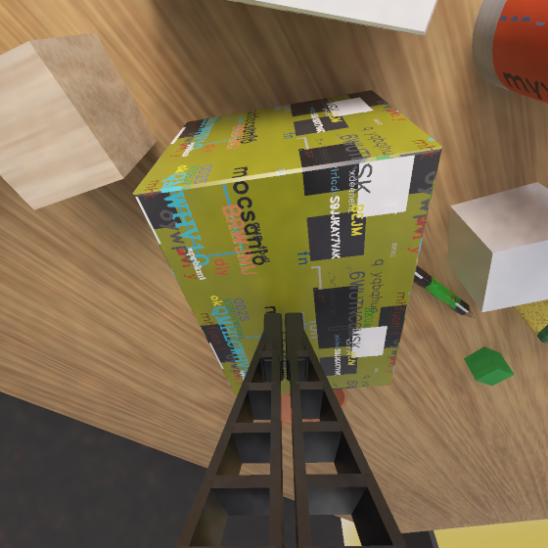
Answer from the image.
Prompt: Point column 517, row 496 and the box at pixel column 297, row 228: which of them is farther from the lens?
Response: Point column 517, row 496

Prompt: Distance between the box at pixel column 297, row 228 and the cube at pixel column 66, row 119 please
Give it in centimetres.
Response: 8.4 centimetres

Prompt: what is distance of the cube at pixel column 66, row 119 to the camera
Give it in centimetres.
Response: 9.7 centimetres

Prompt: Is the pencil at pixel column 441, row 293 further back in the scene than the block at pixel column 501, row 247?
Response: Yes

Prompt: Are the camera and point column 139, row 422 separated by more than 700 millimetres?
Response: No

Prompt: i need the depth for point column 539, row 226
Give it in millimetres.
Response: 136 millimetres

